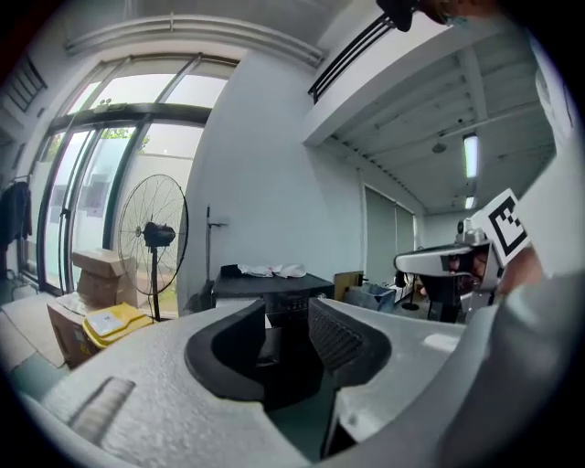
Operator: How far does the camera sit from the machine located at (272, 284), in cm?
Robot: 65.0
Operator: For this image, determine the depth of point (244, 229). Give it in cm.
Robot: 123.8
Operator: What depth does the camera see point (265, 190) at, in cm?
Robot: 135.8
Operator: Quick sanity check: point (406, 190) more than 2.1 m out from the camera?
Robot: yes
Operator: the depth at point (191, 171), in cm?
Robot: 103.9
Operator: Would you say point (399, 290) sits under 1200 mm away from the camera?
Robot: no
